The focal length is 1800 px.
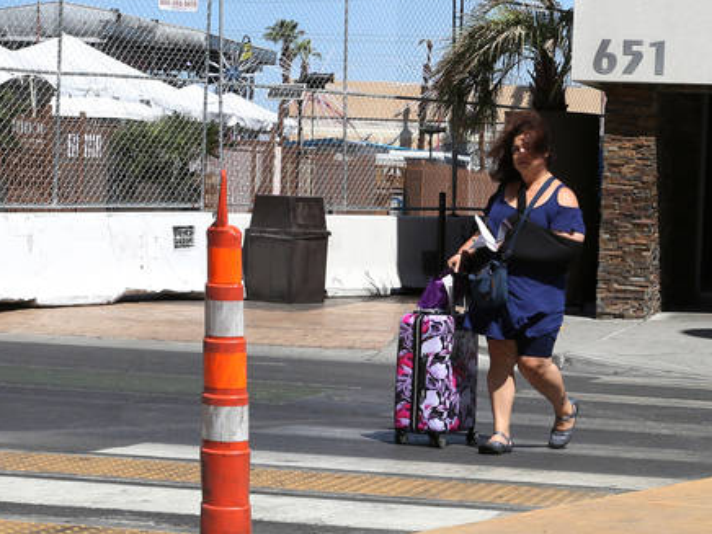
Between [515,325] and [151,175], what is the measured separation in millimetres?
11782

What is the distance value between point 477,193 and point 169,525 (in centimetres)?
1905

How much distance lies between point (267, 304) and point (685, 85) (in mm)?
5446

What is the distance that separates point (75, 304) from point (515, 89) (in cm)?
703

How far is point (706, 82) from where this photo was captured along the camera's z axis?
19323mm

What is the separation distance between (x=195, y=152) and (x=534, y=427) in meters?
10.8

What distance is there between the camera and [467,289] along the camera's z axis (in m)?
10.0

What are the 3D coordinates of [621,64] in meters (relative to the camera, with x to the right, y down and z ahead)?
(2.88, -2.20, 19.52)

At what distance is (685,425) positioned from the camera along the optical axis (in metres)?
11.6

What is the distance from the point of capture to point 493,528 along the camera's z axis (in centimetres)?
688

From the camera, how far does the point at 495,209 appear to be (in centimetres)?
983

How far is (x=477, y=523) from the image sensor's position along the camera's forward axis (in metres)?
7.08

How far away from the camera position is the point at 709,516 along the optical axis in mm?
7155

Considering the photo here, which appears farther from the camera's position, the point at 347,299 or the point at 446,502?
the point at 347,299

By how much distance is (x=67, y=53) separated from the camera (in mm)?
19867

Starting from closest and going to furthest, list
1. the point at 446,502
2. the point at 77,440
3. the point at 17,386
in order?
1. the point at 446,502
2. the point at 77,440
3. the point at 17,386

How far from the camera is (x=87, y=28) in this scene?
1980 cm

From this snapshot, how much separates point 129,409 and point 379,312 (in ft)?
28.7

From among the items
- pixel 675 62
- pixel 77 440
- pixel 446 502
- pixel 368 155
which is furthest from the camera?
pixel 368 155

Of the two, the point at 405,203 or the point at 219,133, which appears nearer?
the point at 219,133

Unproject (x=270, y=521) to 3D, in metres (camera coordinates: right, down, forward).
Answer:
(-0.36, 1.07, 7.58)

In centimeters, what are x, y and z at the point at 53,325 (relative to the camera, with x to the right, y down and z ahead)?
(-297, 58, 1793)

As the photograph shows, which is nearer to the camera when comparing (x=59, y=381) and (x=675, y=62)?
(x=59, y=381)
